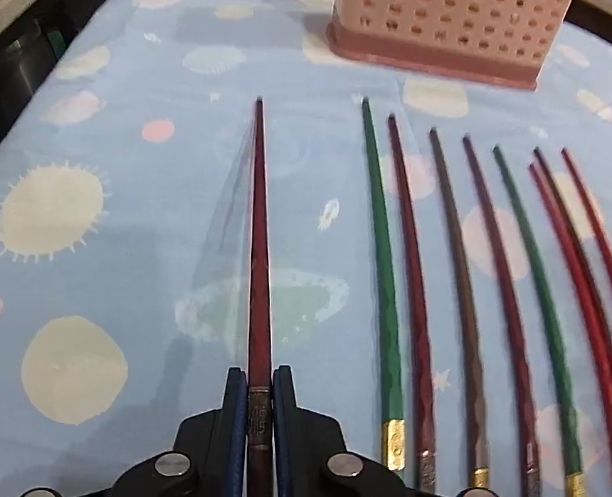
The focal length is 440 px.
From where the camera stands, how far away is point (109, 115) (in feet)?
0.808

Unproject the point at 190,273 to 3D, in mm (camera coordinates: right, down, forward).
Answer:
(-52, 11, 191)

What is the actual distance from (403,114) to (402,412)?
19.0cm

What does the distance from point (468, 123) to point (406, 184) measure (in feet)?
0.289

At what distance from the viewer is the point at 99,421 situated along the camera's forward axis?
14.9cm

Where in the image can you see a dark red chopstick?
(257, 246)

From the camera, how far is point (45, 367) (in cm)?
15.6

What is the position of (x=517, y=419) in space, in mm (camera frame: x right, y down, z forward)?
(97, 75, 170)

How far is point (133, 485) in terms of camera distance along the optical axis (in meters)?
0.064

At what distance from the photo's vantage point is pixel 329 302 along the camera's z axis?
0.192m

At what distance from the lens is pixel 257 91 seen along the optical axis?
0.893ft

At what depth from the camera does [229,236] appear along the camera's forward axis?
20.5cm

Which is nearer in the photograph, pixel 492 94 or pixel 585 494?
pixel 585 494

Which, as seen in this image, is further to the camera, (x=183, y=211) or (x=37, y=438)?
(x=183, y=211)

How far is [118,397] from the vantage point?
155mm

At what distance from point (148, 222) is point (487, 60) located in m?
0.284

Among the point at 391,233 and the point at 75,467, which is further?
the point at 391,233

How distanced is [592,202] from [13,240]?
0.359 meters
